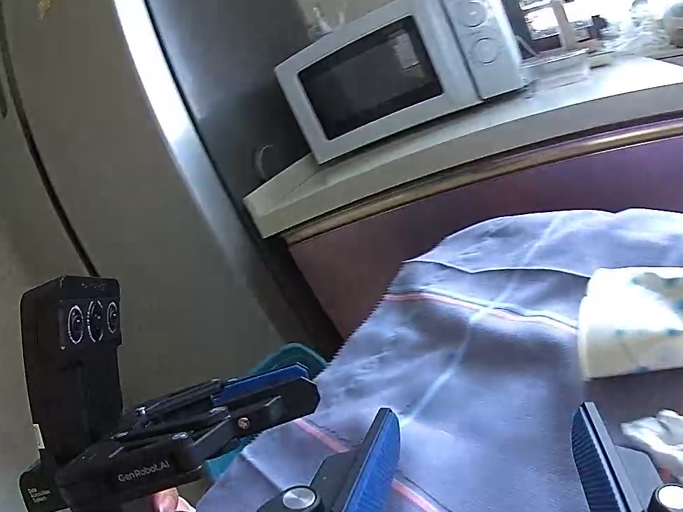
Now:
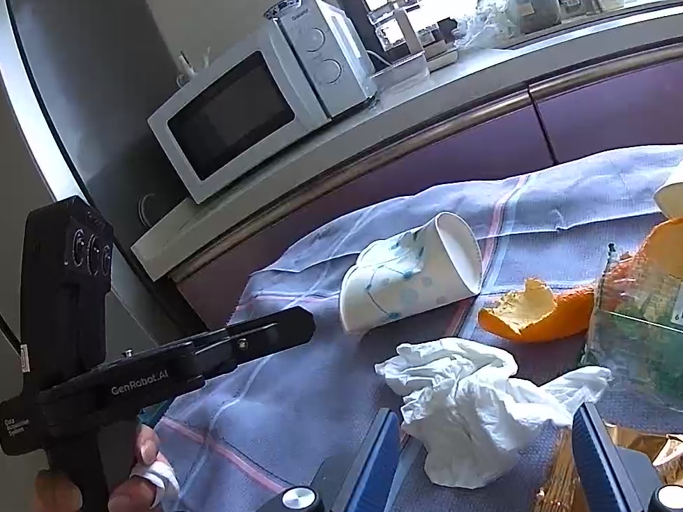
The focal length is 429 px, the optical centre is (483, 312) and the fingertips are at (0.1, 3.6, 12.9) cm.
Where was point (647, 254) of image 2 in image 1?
out of view
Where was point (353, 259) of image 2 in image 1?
[557, 278]
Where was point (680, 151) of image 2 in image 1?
out of view
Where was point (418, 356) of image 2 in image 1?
out of view
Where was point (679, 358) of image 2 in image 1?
out of view
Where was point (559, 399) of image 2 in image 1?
out of view
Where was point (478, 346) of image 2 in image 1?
out of view
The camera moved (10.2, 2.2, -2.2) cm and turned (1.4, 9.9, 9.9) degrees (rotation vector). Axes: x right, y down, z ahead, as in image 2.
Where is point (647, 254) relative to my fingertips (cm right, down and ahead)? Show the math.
Match in image 1: out of view, so can't triangulate
Depth ≈ 18.6 cm
Right of the camera ≈ 7.5 cm
Down from the camera ≈ -2.6 cm
Offset = (right, down, depth) − fingertips = (7.5, -2.6, 18.6) − (0.1, 3.6, 12.9) = (7.4, -6.2, 5.7) cm
Between the fingers? no
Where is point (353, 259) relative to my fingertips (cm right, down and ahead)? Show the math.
Match in image 1: (557, 278)
Lens distortion: small
With the camera's turn undone = (557, 278) rotated by (-1.4, -9.9, -9.9) degrees = (477, 283)
Parallax in x = 477 − 353 = 124 px
Pixels from centre = 477 − 483 = -6 px
Depth = (focal length × move right − pixels from centre × move ahead) / parallax = (429 × 10.2 − (-6) × (-2.2)) / 124 = (4375.8 − 13.2) / 124 = 4362.6 / 124 = 35.2 cm
Right of the camera ≈ -11.1 cm
Down from the camera ≈ -4.5 cm
Offset = (right, down, depth) − fingertips = (-11.1, -4.5, 35.2) − (0.1, 3.6, 12.9) = (-11.2, -8.1, 22.3) cm
Between the fingers? no
